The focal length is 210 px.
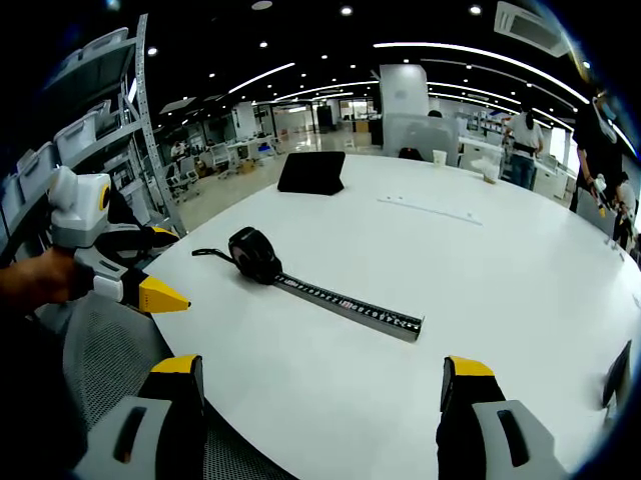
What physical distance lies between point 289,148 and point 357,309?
496.4 centimetres

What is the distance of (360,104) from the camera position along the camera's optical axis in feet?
14.713

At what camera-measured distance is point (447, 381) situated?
0.080 m

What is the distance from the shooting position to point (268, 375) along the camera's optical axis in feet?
0.699

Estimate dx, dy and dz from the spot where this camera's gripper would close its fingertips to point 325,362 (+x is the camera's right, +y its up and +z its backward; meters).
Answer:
(-0.002, -0.063, -0.097)

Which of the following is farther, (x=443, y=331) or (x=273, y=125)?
(x=273, y=125)

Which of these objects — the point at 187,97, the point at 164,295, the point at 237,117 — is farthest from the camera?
the point at 237,117

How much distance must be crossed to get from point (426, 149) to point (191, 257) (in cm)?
123.4

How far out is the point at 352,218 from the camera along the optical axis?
483 mm

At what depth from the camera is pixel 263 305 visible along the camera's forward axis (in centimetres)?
30.4

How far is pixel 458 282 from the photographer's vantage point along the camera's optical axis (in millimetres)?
289

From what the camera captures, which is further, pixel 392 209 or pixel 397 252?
pixel 392 209

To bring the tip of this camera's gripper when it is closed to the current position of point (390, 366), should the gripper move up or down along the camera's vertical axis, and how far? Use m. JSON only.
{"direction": "down", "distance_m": 0.065}

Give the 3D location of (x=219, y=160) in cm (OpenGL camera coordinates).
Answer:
(-223.4, 203.4, -388.6)

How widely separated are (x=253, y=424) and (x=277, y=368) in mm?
77

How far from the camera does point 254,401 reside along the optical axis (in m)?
0.186

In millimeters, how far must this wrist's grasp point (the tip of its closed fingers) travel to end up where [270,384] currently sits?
133

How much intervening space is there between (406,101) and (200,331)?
5.751 m

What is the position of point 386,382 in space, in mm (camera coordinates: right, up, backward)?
(68, -139, -192)

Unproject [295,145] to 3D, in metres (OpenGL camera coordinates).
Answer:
(-0.646, 2.600, -4.567)

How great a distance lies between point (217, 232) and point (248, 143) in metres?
4.296

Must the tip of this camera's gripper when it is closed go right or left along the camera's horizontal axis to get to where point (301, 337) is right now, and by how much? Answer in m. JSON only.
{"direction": "left", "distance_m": 0.031}

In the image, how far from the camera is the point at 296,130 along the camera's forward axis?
4.895 metres

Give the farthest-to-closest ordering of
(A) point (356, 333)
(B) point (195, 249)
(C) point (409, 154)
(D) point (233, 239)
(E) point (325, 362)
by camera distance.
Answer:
(C) point (409, 154) > (B) point (195, 249) > (D) point (233, 239) > (A) point (356, 333) > (E) point (325, 362)

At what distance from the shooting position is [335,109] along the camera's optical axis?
4.705m

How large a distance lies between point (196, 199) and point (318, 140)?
126.21 inches

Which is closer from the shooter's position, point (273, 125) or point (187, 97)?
point (187, 97)
